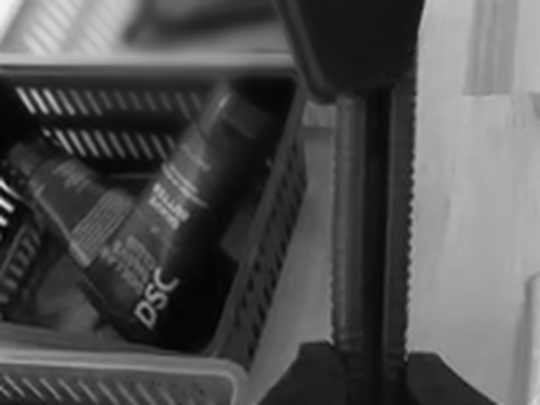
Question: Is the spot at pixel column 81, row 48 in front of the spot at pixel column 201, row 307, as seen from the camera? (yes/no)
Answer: No

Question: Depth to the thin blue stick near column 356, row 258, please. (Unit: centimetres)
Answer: 10.3

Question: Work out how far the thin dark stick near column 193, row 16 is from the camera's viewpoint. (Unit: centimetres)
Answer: 39.8

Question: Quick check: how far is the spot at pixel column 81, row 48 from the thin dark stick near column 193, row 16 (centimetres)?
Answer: 5.3

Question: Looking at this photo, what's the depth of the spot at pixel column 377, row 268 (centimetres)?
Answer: 10.2

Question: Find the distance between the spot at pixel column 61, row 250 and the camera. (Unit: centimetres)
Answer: 33.7

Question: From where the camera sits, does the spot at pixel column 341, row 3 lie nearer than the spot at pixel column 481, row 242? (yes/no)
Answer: Yes

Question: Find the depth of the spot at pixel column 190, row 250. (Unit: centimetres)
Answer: 29.4

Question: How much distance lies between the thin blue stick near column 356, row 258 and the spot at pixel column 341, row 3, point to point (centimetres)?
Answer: 3.0

